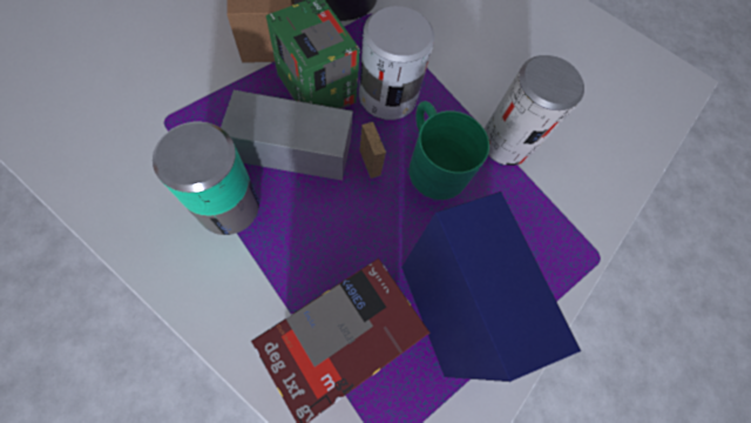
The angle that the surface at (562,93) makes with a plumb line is 90°.
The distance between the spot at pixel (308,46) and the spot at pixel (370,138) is 11.3 cm.
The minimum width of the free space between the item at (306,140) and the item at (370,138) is 1.3 cm.
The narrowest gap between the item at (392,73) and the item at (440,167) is 1.4 cm.
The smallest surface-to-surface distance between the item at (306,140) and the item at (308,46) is 0.9 cm.
